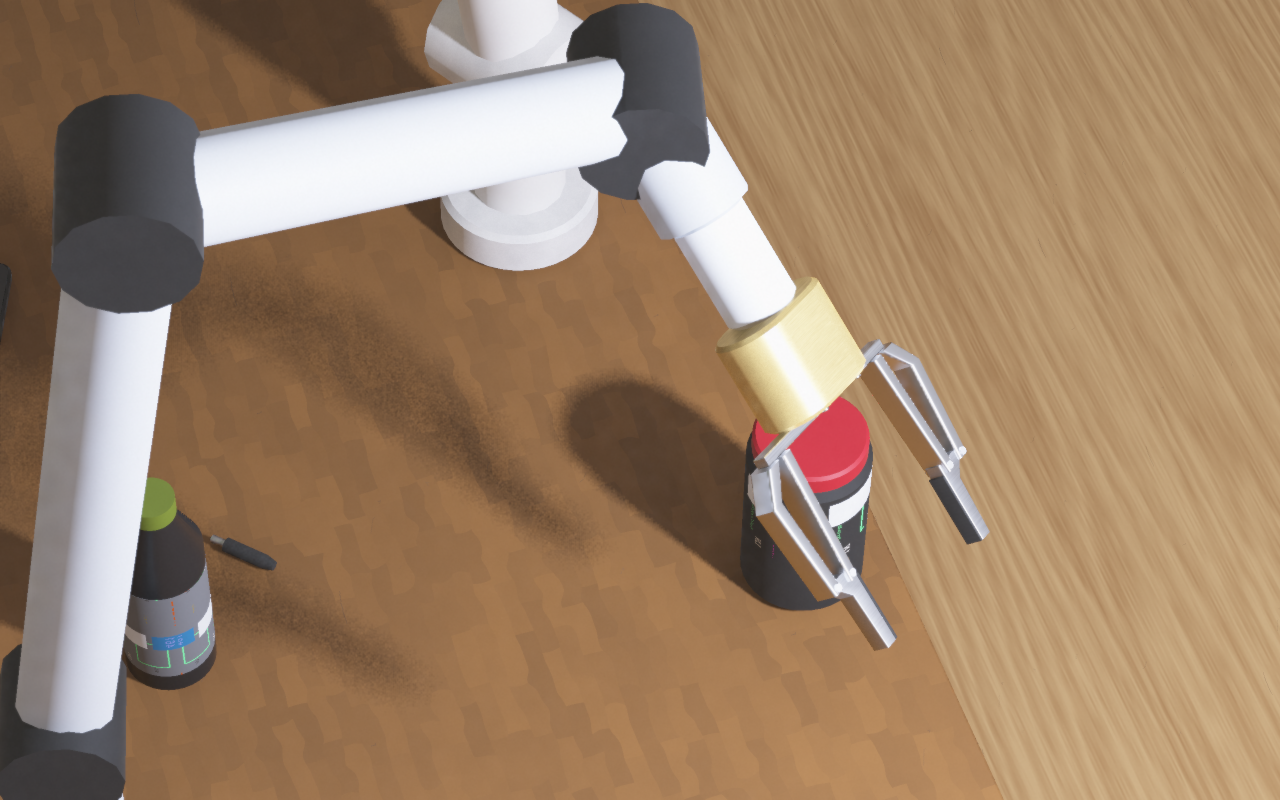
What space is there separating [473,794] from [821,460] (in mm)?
294

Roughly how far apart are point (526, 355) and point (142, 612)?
1.186 ft

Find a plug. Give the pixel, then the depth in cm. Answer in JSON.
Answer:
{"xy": [244, 552], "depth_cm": 250.0}

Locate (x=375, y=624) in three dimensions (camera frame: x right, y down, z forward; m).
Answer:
(-0.166, 0.141, 2.477)

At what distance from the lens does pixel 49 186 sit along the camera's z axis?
270.5 cm

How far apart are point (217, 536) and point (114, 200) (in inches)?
27.76

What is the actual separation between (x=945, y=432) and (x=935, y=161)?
1422 millimetres

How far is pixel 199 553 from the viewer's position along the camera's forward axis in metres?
2.370

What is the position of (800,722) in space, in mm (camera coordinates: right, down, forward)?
(99, 199, 2435)

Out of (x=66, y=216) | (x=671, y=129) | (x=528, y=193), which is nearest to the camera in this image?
(x=66, y=216)

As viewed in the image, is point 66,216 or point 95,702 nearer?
point 66,216

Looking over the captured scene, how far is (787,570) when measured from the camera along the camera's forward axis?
2.450 metres

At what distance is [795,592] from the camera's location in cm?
246.6

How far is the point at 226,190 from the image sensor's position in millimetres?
1880

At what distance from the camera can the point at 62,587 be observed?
6.781 ft

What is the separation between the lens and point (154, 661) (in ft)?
7.942

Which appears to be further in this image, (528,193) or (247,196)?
(528,193)

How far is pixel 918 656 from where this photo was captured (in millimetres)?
2467
